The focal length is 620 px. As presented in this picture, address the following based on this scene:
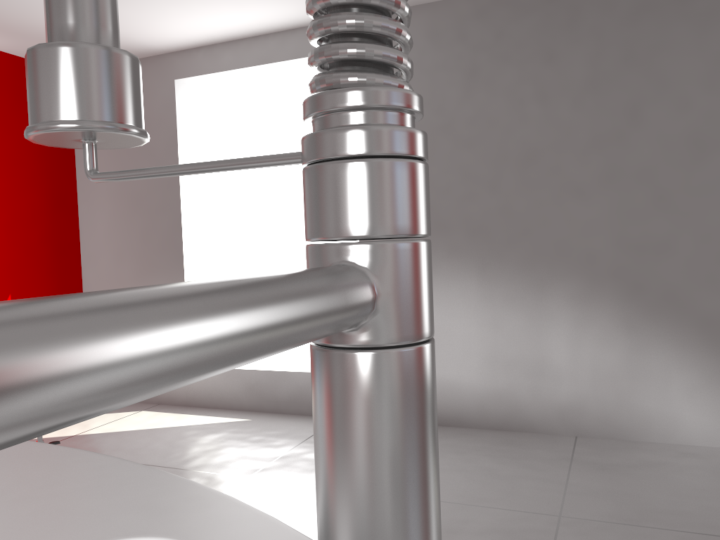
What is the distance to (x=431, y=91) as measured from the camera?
150 inches

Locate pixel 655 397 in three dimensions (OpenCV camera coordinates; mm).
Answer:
(1619, 699, 3415)

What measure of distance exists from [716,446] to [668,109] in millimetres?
1810

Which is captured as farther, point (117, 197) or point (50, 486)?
point (117, 197)

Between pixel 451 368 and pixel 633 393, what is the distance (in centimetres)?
103

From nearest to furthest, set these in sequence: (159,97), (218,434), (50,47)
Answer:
(50,47) → (218,434) → (159,97)

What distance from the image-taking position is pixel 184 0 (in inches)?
142

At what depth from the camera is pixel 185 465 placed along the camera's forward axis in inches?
132

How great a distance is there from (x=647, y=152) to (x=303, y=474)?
2493 mm

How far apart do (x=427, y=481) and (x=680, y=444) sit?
3719 millimetres

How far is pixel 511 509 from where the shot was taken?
2.65 m

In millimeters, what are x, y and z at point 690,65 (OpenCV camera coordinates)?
(1735, -1075, 3269)

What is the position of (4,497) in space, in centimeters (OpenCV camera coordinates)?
(-40, 25, 69)

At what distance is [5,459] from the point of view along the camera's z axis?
826mm

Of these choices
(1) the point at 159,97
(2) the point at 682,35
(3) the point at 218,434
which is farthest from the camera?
(1) the point at 159,97

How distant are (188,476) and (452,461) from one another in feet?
4.47

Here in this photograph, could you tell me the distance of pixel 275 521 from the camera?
1.99 feet

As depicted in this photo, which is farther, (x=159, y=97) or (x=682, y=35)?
(x=159, y=97)

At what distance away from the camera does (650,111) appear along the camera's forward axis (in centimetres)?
335

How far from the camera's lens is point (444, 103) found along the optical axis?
378 cm

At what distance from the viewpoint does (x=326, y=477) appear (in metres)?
0.19

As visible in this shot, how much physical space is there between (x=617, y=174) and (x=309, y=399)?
2389 mm
